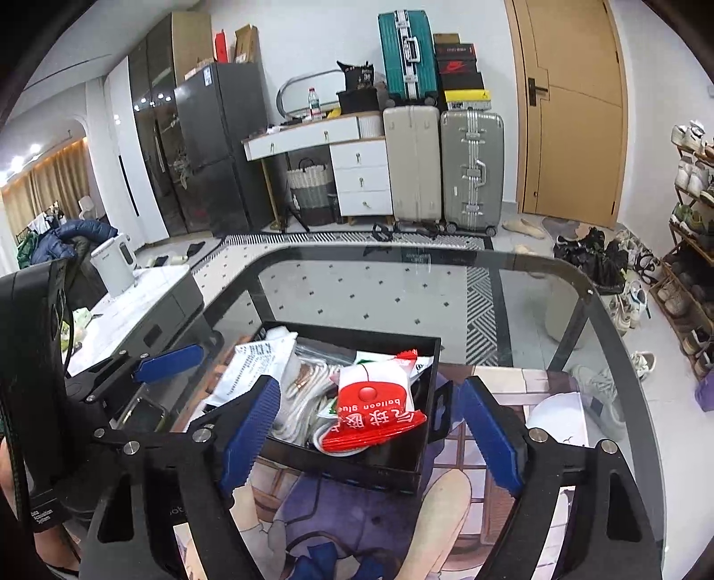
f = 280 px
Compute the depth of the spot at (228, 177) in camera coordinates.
1645 mm.
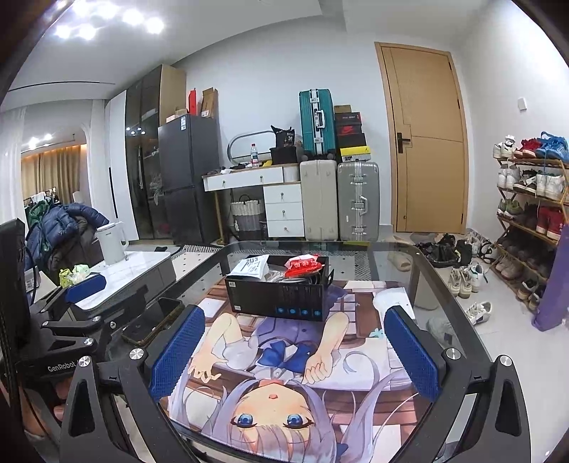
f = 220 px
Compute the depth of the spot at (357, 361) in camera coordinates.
267 mm.
